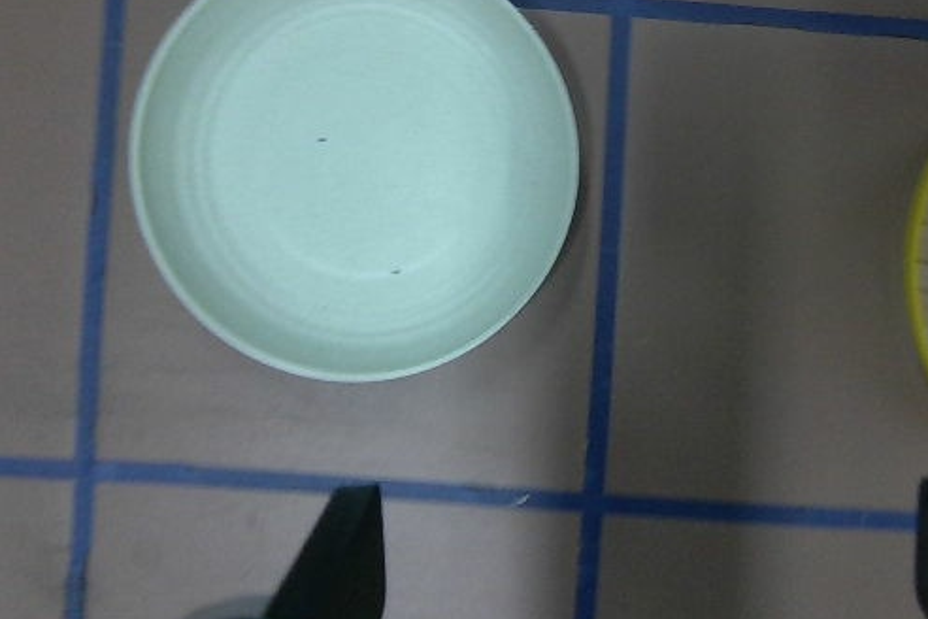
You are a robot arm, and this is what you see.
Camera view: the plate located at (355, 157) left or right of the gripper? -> left
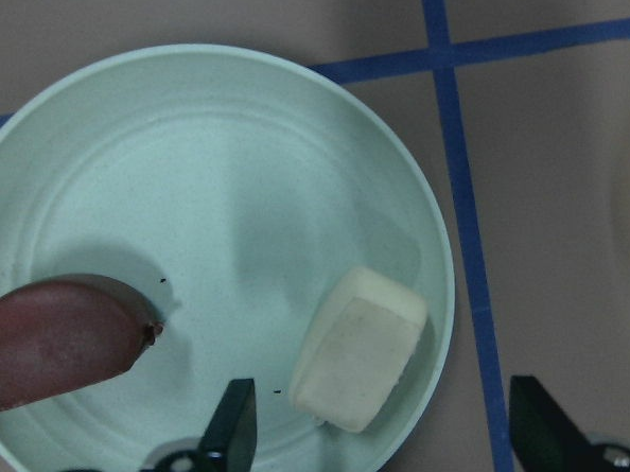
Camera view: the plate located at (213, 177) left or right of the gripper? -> left
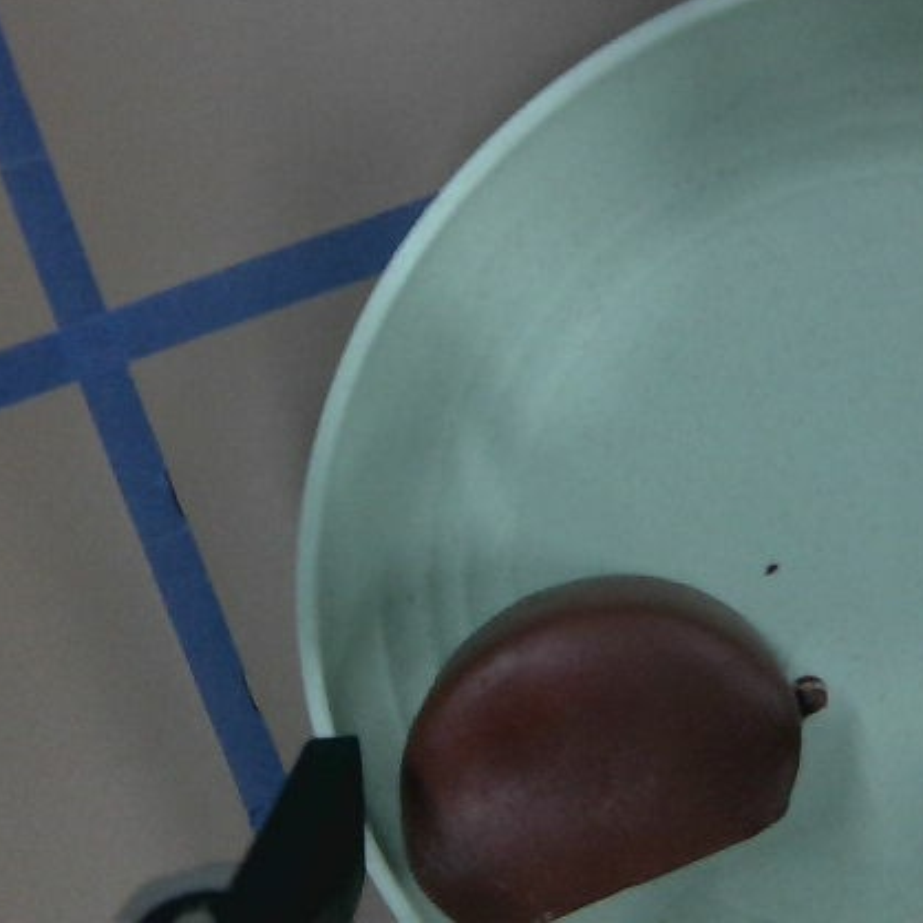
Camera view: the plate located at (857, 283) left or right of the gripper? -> right
